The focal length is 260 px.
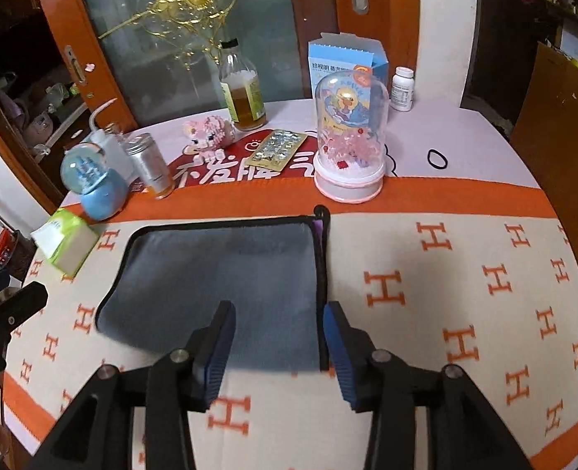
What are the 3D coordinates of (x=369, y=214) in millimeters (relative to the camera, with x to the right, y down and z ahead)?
(110, -28, 336)

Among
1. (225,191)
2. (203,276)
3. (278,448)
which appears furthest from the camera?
(225,191)

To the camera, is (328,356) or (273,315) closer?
(328,356)

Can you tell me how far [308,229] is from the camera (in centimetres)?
31.2

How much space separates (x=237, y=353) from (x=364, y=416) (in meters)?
0.147

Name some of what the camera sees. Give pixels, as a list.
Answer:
- hair tie [438,159]
- pink glass dome [351,143]

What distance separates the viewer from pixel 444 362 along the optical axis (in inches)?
8.46

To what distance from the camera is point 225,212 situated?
1.212 ft

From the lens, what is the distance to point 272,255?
30.4cm

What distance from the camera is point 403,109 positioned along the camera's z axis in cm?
49.6

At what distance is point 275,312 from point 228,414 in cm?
12.6

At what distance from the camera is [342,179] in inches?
12.76

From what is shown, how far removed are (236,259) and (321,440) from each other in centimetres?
23.1

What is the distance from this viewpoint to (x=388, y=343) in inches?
9.45

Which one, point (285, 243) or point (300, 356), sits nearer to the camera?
point (300, 356)

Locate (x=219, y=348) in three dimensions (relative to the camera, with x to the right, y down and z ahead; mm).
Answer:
(-26, 43, 87)

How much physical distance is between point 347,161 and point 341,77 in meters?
0.112

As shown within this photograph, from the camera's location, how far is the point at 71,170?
32.3 cm
